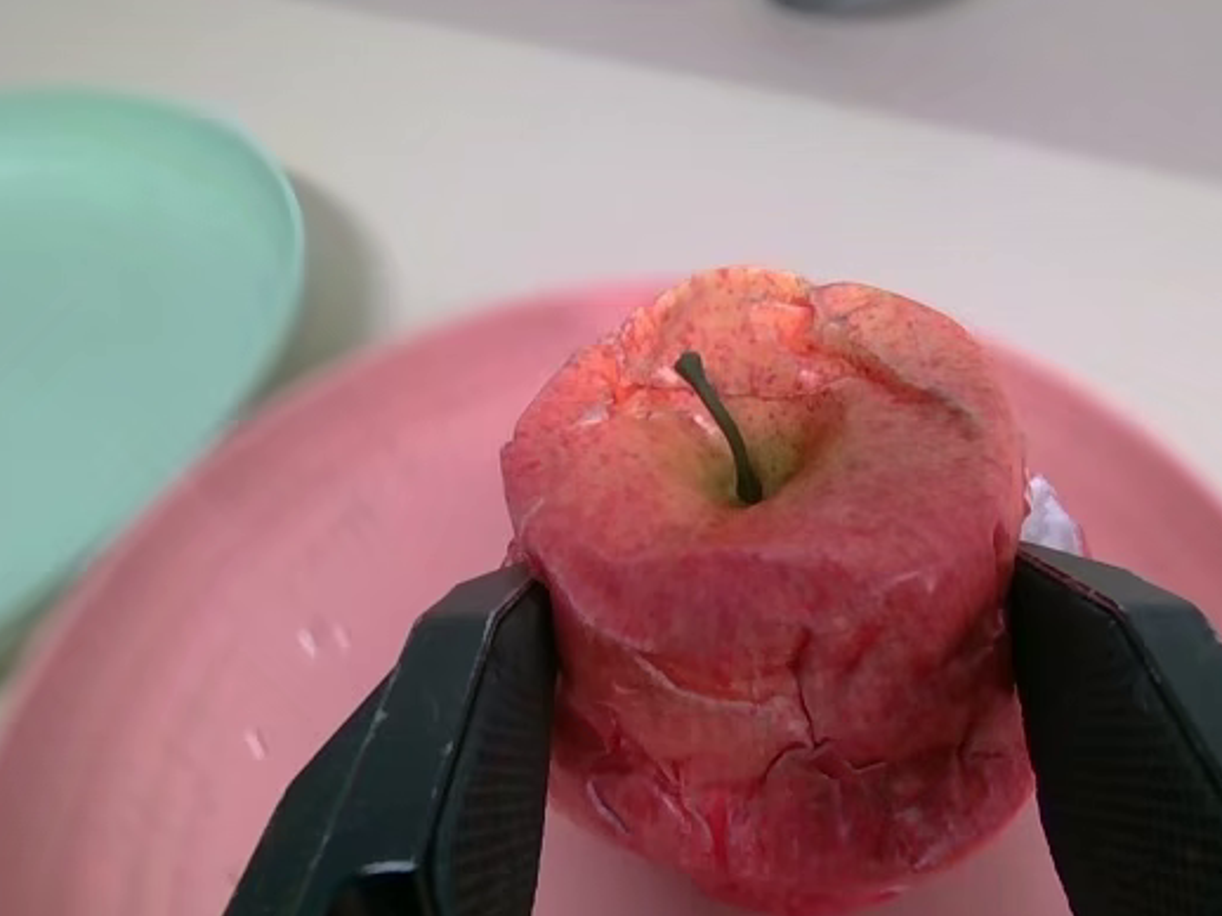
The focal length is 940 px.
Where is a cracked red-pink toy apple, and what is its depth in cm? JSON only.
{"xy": [789, 721], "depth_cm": 8.7}
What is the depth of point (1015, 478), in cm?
9.1
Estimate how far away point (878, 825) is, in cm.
9.2
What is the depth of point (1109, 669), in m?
0.07
